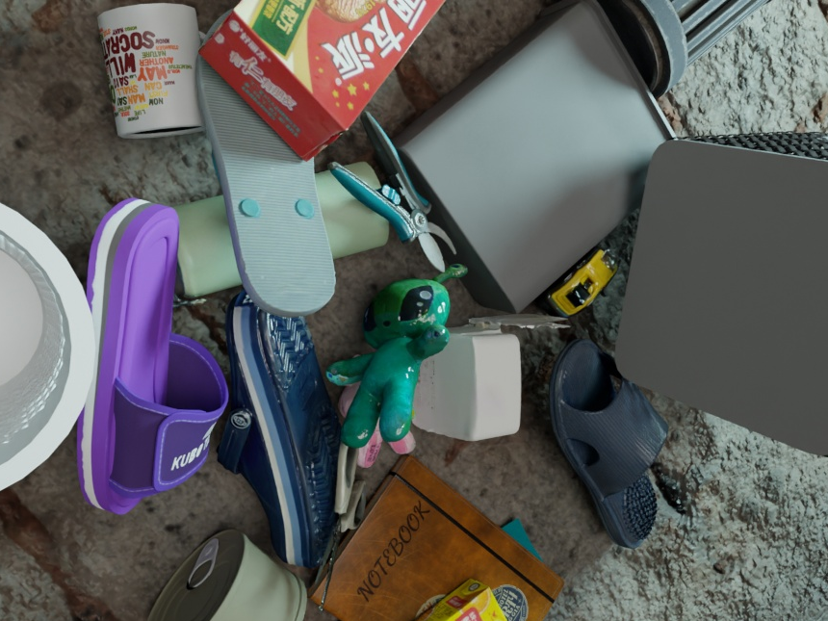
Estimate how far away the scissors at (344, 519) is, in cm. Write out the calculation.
Edges: (354, 448), (322, 610)
Actual size across the line of sight ≈ 14.2 cm
Size in the image = √((354 - 322)² + (610 - 448)²) = 165 px
Focal length ≈ 880 px
Distance from the camera = focal length · actual size / size in the image = 880 · 14.2 / 165 = 75.7 cm
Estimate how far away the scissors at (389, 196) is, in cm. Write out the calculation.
Edges: (364, 128), (455, 250)
Actual size across the line of sight ≈ 12.5 cm
Size in the image = √((455 - 364)² + (250 - 128)²) = 152 px
Distance from the camera = focal length · actual size / size in the image = 880 · 12.5 / 152 = 72.4 cm
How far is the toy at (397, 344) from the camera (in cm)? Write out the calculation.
Edges: (443, 271), (364, 447)
Actual size across the line of sight ≈ 16.4 cm
Size in the image = √((443 - 364)² + (447 - 271)²) = 193 px
Distance from the camera = focal length · actual size / size in the image = 880 · 16.4 / 193 = 74.8 cm
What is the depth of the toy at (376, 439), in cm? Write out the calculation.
Edges: (345, 385), (372, 465)
Actual size across the line of sight ≈ 7.7 cm
Size in the image = √((372 - 345)² + (465 - 385)²) = 84 px
Distance from the camera = focal length · actual size / size in the image = 880 · 7.7 / 84 = 80.7 cm
